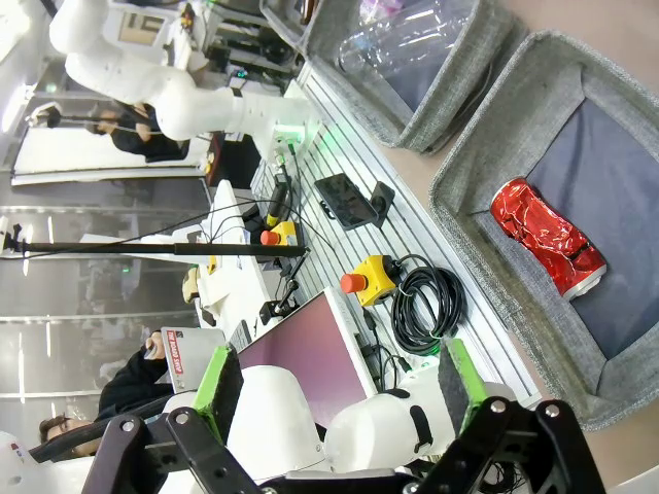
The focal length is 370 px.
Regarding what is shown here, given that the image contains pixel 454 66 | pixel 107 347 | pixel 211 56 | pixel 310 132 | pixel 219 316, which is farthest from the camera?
pixel 107 347

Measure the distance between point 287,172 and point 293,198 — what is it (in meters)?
0.075

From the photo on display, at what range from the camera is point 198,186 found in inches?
151.60

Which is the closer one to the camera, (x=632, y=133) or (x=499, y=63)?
(x=632, y=133)

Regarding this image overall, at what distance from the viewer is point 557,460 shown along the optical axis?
0.070 m

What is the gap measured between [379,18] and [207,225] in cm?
94.8

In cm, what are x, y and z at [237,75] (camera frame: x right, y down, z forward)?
(-56.9, -109.8, 207.2)

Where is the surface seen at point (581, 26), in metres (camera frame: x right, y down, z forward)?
(0.267, -0.243, 0.280)

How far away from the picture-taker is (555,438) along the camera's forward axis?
0.075 meters

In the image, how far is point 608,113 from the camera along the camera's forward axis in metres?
0.267

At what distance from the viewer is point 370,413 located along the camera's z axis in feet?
1.491

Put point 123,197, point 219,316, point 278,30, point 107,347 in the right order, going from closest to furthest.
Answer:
point 278,30 → point 219,316 → point 107,347 → point 123,197

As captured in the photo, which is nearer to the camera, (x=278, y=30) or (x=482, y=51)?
(x=482, y=51)

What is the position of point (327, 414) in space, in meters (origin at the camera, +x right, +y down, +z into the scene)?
(-0.005, 0.346, 0.763)

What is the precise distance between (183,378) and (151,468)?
39.47 inches

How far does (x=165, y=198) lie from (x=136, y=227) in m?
0.498

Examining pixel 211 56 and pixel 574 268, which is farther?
pixel 211 56

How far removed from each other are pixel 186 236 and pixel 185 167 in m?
2.790

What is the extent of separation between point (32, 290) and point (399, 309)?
2.983m

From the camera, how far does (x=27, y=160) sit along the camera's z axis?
270.0 centimetres

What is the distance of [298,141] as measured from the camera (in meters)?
0.964

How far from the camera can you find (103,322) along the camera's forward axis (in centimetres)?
256.9

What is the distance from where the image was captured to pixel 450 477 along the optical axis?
2.74 inches
